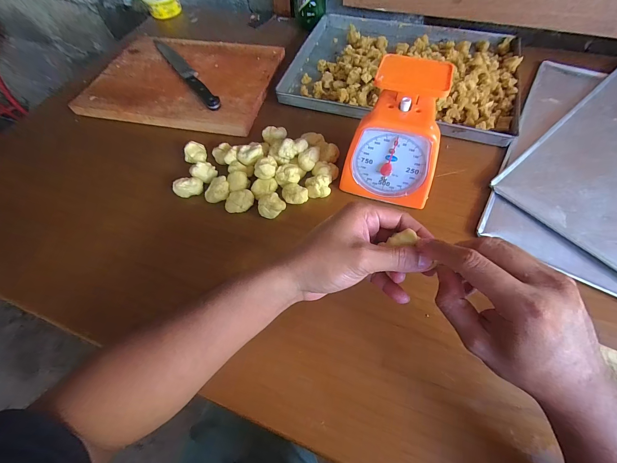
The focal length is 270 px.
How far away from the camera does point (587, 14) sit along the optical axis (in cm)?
50.2

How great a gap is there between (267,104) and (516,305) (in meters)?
0.499

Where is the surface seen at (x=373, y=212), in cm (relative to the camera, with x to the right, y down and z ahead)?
(6.0, -1.8, 24.9)

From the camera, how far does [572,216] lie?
36.2 centimetres

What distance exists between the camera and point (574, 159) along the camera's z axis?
413 millimetres

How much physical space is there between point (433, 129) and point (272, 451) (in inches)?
19.04

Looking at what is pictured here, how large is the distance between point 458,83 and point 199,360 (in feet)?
1.823

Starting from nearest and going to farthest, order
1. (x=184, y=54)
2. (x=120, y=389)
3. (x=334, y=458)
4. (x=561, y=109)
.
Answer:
(x=120, y=389) → (x=334, y=458) → (x=561, y=109) → (x=184, y=54)

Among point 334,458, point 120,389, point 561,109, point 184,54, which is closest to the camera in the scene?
point 120,389

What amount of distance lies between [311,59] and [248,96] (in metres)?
0.201

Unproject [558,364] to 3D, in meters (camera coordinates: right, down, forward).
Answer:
(0.160, 0.085, 0.173)

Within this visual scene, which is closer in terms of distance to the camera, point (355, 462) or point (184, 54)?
point (355, 462)

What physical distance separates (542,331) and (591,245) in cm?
27.5

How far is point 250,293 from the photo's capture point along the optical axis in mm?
238

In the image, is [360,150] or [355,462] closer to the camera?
[355,462]

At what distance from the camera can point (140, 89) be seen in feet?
1.774

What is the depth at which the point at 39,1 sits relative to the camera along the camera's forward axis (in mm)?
1167

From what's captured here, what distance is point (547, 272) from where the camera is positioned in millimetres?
183

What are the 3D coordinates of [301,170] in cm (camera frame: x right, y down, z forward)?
(-1.0, -9.5, 42.1)

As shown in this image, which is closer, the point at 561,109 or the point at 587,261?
the point at 587,261

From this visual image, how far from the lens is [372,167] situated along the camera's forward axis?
1.209 ft

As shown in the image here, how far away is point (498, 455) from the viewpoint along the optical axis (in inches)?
9.91

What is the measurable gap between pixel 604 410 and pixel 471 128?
39.1cm
